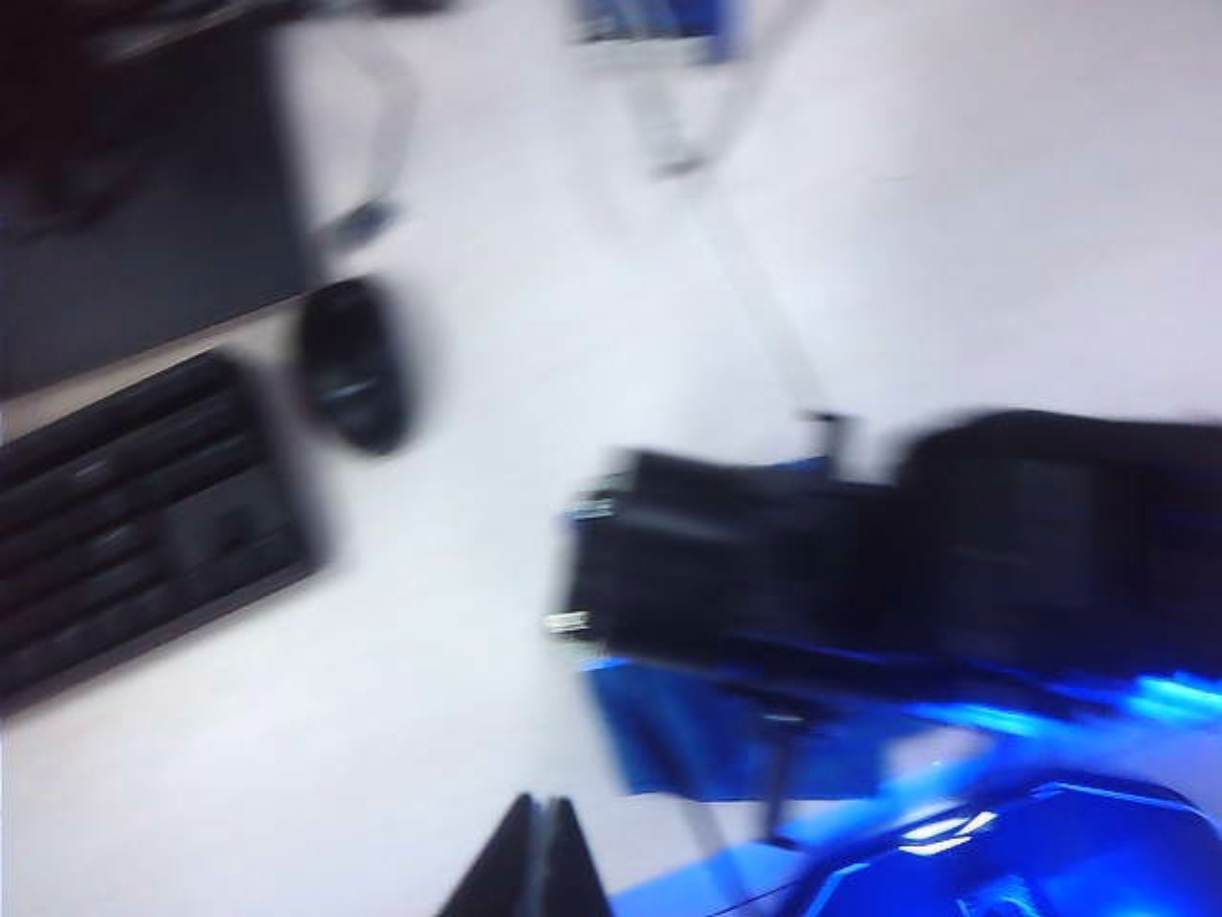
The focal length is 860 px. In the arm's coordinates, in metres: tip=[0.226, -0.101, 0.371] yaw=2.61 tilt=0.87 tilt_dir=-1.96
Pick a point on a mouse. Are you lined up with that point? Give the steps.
Mouse: pixel (358, 362)
Where the gripper would land if lowered vertically: (714, 787)
Offset right in the image ≈ -0.189 m
Offset up in the image ≈ 0.213 m
Image right, in the arm's axes = (cos(yaw), sin(yaw)) = (cos(2.61), sin(2.61)) = (-0.862, 0.507)
Image up, in the arm's axes = (-sin(yaw), cos(yaw)) = (-0.507, -0.862)
Move = offset right × image right + offset up × image up = -0.189 × (-0.862, 0.507) + 0.213 × (-0.507, -0.862) = (0.055, -0.279) m
Target = tip + move = (0.226, -0.101) + (0.055, -0.279) = (0.281, -0.380) m
Distance to move = √(0.055² + (-0.279)²) = 0.284 m
Lined up (within 0.02 m)? 0.284 ≥ 0.02, so no
